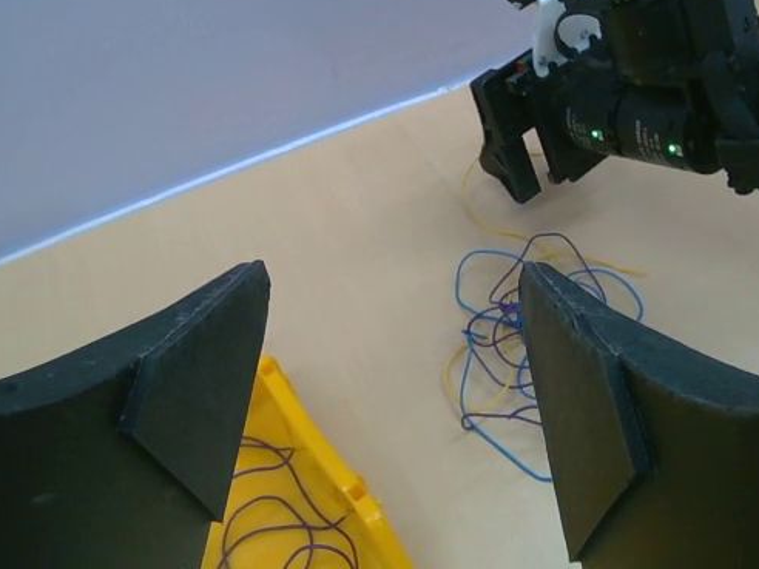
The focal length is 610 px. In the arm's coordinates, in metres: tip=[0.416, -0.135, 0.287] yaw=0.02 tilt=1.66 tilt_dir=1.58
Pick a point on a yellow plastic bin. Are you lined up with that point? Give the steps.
Yellow plastic bin: pixel (263, 534)
Going straight down, the gripper lands at: (445, 562)
Gap right in the picture ≈ -0.108 m
Gap up in the picture ≈ 0.016 m
Picture right, in the arm's axes = (cos(yaw), sin(yaw)) = (cos(0.02), sin(0.02)) = (1.000, 0.020)
Picture up, in the arm's axes = (-sin(yaw), cos(yaw)) = (-0.020, 1.000)
Move = gap right × picture right + gap up × picture up = -0.108 × (1.000, 0.020) + 0.016 × (-0.020, 1.000) = (-0.108, 0.014) m
Goal = tip + move = (0.416, -0.135) + (-0.108, 0.014) = (0.308, -0.121) m
Distance to move = √((-0.108)² + 0.014²) = 0.109 m
Lined up (within 0.02 m)? 0.109 ≥ 0.02, so no
